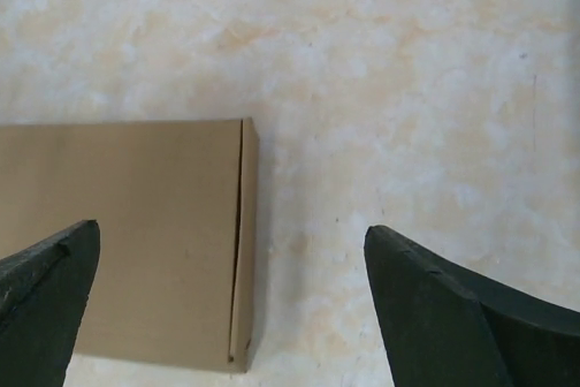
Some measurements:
To grasp the box at (167, 187), the jaws have to slide left.
Looking down the gripper's axis, the fingertips are behind the box at (167, 187) by 14.1 cm.
